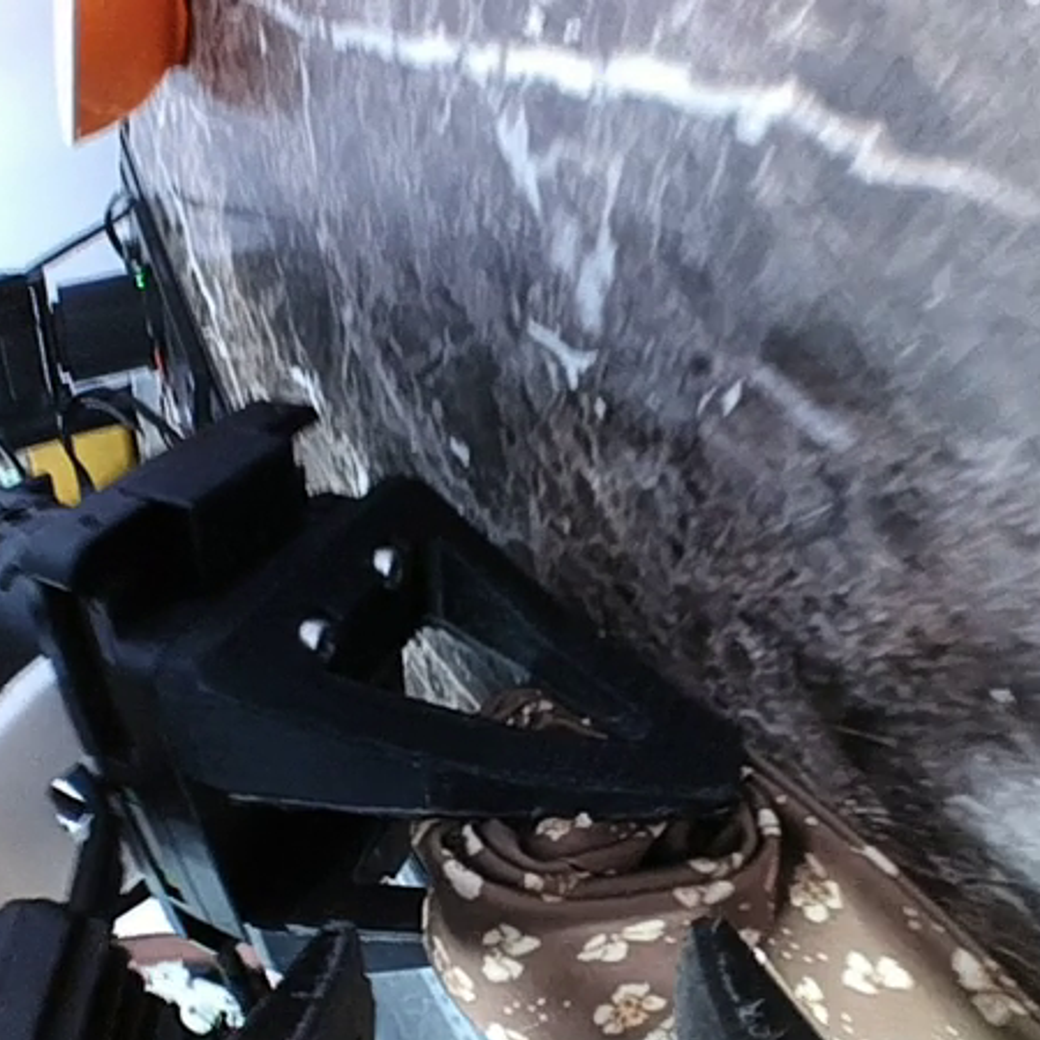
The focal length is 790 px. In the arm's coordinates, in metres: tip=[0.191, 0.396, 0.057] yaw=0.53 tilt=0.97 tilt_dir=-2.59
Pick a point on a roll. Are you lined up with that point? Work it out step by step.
Roll: at (602, 925)
Going straight down, the gripper lands at: (716, 843)
Gap right in the image ~ -0.001 m
Gap up in the image ~ -0.003 m
Image right, in the arm's axes = (cos(yaw), sin(yaw)) = (cos(0.53), sin(0.53)) = (0.863, 0.506)
Image up, in the arm's axes = (-sin(yaw), cos(yaw)) = (-0.506, 0.863)
Move = gap right * image right + gap up * image up = -0.001 * (0.863, 0.506) + (-0.003) * (-0.506, 0.863) = (0.001, -0.003) m
New position = tip + move = (0.191, 0.396) + (0.001, -0.003) = (0.192, 0.393) m
Length of the move = sqrt(0.001**2 + (-0.003)**2) = 0.003 m
Lined up (within 0.02 m)? 0.003 < 0.02, so yes
